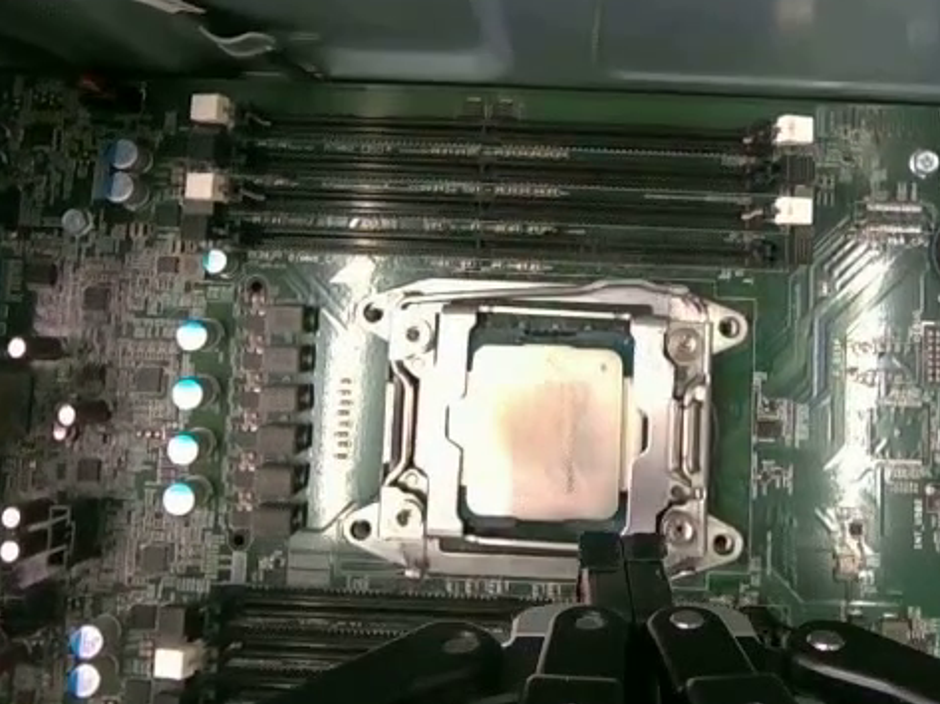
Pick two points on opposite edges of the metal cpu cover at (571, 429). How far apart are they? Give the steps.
Physical size: about 8.1 cm
Endpoints: (389, 424), (709, 433)
Apparent size = sqrt((709 - 389)^2 + (433 - 424)^2) = 320 px
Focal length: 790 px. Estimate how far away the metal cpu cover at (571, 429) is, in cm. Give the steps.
Distance from the camera = focal length * physical size / apparent size = 790 * 8.1 / 320 = 20.0 cm
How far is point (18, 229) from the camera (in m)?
0.21
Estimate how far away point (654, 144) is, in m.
0.21
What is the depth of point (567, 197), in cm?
21.0
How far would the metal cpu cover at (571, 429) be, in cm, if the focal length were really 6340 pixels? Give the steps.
Distance from the camera = focal length * physical size / apparent size = 6340 * 8.1 / 320 = 160.5 cm
